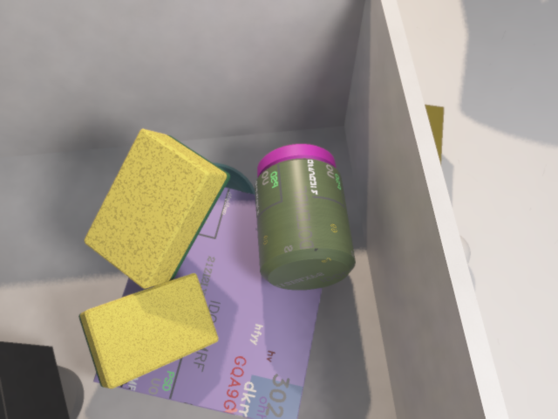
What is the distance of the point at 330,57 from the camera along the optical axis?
0.466m

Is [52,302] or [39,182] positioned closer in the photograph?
[52,302]

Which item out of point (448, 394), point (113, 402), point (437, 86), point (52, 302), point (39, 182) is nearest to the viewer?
point (448, 394)

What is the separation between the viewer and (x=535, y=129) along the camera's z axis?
0.568 m

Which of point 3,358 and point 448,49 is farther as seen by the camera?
point 448,49

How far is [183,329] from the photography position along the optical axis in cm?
38.4

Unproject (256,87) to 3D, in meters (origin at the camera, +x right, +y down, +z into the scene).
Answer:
(-0.022, -0.123, 0.496)

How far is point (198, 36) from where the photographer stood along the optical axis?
0.426 meters

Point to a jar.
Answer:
(302,219)

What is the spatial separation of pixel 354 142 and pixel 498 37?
0.273 metres

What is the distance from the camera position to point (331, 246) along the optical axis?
0.372 m

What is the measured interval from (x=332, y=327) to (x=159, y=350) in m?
0.176

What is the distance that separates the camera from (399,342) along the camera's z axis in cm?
40.1

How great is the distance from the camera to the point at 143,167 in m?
0.364

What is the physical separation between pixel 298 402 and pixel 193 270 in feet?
0.477

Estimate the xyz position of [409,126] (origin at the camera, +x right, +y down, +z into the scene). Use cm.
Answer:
(8.5, -5.4, 31.9)

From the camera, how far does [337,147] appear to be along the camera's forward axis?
560 millimetres

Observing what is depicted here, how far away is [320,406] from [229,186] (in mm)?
239
